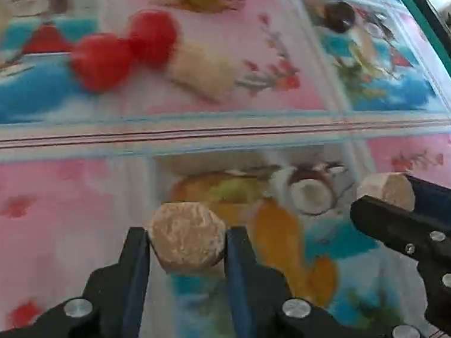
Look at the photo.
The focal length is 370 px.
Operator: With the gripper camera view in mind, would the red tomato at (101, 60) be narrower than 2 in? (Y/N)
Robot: Y
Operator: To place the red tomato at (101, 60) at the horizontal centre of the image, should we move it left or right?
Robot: right
